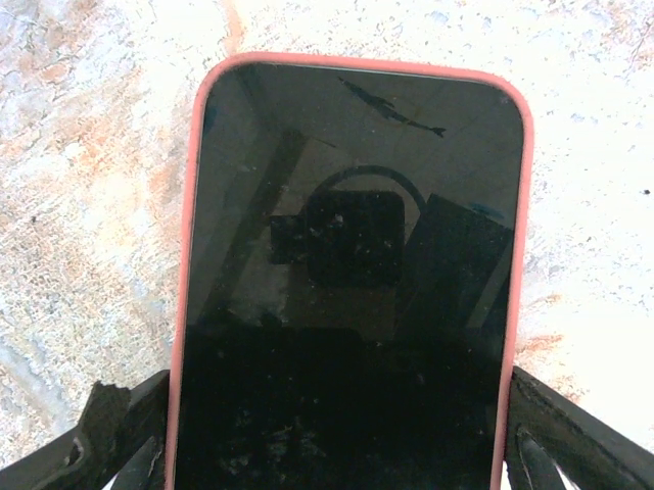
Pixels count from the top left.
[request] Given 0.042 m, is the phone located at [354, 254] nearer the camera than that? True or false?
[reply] False
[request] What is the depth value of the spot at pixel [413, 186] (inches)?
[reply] Roughly 3.3 in.
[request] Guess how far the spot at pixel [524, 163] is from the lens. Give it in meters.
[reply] 0.085 m from the camera.
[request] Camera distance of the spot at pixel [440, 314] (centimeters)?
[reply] About 8.5 cm.
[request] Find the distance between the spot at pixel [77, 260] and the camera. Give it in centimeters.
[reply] 9.6 cm, roughly.
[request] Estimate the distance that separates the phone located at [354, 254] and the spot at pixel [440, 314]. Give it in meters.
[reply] Just about 0.022 m.
